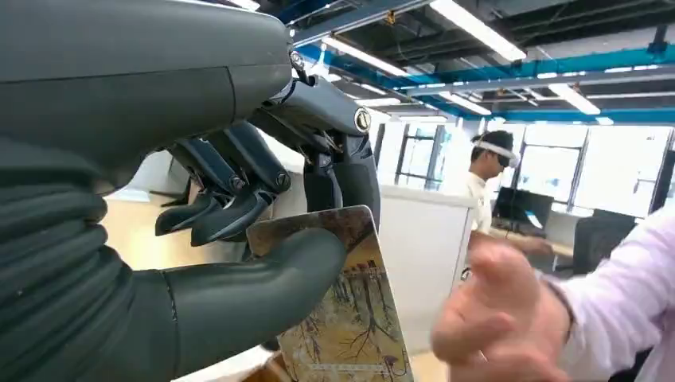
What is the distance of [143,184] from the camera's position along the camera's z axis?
1476 mm

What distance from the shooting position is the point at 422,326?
477 millimetres

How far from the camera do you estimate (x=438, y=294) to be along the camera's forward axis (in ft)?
1.589

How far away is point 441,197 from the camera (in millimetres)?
455

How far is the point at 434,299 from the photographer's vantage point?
0.482m

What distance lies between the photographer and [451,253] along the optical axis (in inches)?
19.12

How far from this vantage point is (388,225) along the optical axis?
414mm
